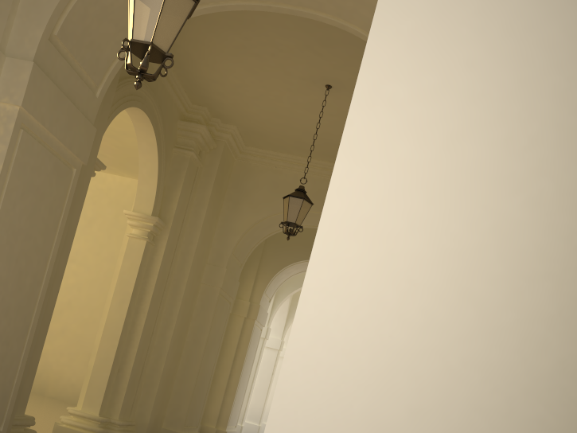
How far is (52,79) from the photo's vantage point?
705 cm

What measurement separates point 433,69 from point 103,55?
7029 millimetres

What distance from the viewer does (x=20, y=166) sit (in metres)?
6.70

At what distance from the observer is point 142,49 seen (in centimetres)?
472

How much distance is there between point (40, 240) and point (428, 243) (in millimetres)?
6707

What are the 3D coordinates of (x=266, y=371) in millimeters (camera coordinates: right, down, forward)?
(-868, 6125, 27388)

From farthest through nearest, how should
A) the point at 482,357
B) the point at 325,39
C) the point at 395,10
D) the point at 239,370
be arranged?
1. the point at 239,370
2. the point at 325,39
3. the point at 395,10
4. the point at 482,357

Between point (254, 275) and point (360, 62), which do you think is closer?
point (360, 62)

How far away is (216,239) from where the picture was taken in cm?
1495

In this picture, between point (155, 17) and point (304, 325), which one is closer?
point (304, 325)

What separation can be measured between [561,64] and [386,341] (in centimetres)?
53

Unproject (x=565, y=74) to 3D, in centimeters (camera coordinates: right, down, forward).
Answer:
(45, -22, 122)

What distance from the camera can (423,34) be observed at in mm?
1272

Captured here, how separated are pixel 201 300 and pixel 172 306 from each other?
109 centimetres

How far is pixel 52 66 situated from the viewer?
700cm

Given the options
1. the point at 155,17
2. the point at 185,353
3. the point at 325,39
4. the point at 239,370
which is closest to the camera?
the point at 155,17

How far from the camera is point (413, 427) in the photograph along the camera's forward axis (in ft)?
3.55

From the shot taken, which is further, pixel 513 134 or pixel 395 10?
pixel 395 10

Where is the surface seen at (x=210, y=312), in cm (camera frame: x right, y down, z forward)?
(-163, 198, 1450)

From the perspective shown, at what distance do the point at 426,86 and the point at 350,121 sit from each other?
136 mm

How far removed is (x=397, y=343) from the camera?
1.12 meters

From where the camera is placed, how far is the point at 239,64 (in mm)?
11763

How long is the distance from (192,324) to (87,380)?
269 centimetres
